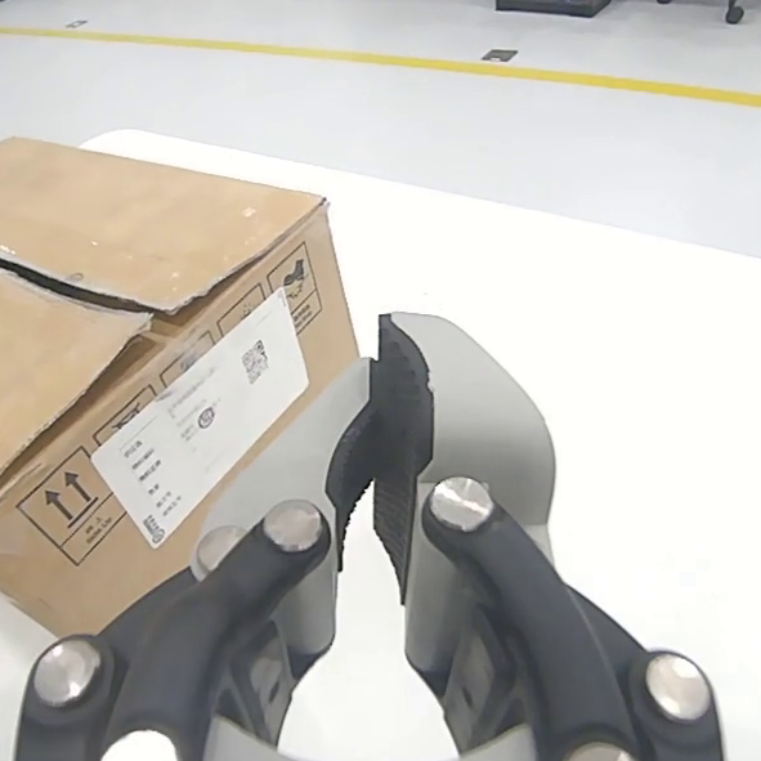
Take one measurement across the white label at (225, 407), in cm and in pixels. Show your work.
True size ≈ 12.5 cm
Edges: (121, 504), (297, 341)
Size in the image = √((297 − 121)² + (504 − 341)²) = 240 px
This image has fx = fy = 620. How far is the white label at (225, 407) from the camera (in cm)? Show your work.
Depth = focal length × true size ÷ size in the image = 620 × 12.5 ÷ 240 = 32.3 cm
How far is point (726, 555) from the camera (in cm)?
33.7
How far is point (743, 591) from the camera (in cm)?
32.2
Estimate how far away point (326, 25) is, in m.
2.90
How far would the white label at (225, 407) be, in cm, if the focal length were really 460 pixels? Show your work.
Depth = focal length × true size ÷ size in the image = 460 × 12.5 ÷ 240 = 24.0 cm
